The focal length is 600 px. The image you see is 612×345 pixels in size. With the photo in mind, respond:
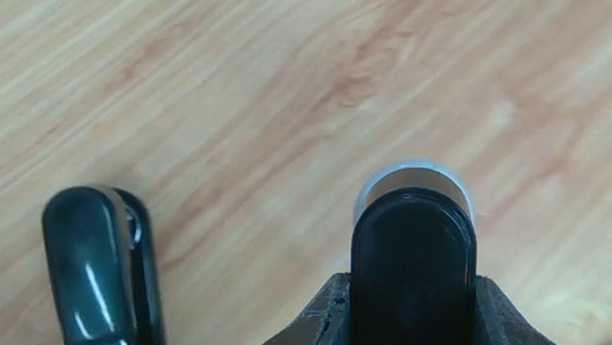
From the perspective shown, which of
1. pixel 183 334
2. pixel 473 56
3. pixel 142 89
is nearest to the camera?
pixel 183 334

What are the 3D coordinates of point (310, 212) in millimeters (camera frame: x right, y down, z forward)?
(3, 21, 320)

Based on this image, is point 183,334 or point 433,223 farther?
point 183,334

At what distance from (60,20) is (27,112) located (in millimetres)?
50

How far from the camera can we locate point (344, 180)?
1.067 feet

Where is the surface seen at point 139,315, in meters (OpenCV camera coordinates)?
(-0.075, 0.066, 0.290)

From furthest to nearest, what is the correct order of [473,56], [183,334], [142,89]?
[473,56] > [142,89] > [183,334]

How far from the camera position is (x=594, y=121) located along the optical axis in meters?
0.346

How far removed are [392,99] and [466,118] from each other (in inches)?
1.77

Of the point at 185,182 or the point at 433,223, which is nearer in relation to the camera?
the point at 433,223

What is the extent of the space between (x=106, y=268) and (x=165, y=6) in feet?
0.494

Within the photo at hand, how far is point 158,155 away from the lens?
320 mm

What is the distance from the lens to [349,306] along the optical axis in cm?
12.5

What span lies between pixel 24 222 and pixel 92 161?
0.135ft

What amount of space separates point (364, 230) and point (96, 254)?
0.158 meters

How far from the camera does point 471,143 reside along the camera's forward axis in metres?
0.336

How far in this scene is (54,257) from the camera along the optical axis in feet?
0.820

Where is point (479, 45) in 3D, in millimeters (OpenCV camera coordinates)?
(103, -76, 349)

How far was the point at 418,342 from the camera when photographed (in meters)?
0.124

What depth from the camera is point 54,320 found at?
0.984ft

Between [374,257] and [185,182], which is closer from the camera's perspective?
[374,257]

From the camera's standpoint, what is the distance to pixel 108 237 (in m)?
0.253

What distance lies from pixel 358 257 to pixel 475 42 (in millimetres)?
259
